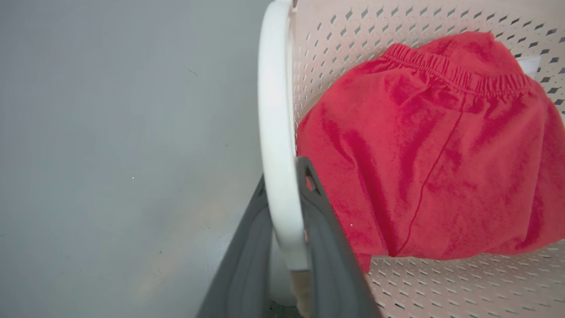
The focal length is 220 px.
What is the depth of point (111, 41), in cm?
37.2
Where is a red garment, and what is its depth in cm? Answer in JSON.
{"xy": [432, 145], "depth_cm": 15.2}
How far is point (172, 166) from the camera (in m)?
0.368
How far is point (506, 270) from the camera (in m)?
0.143
